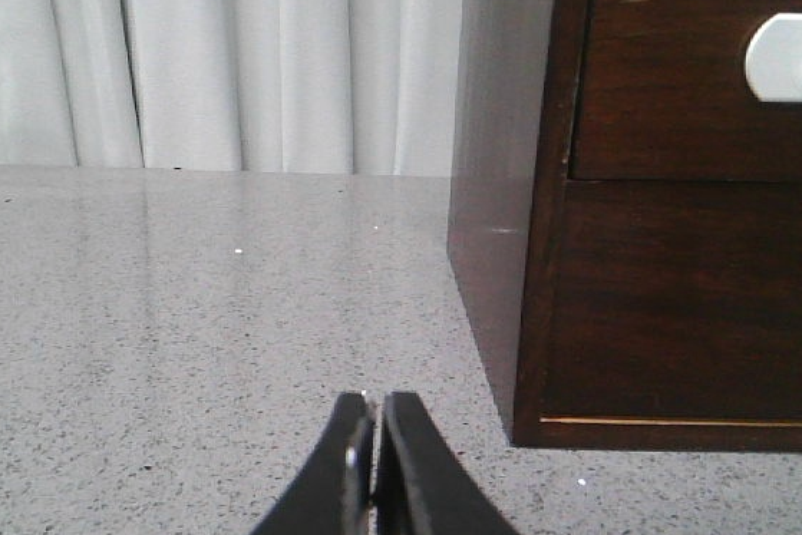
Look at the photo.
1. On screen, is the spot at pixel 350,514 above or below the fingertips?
Below
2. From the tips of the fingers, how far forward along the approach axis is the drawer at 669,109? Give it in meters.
0.158 meters
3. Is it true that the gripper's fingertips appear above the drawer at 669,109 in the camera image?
No
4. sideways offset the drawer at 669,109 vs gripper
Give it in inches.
Right by 4.2 inches
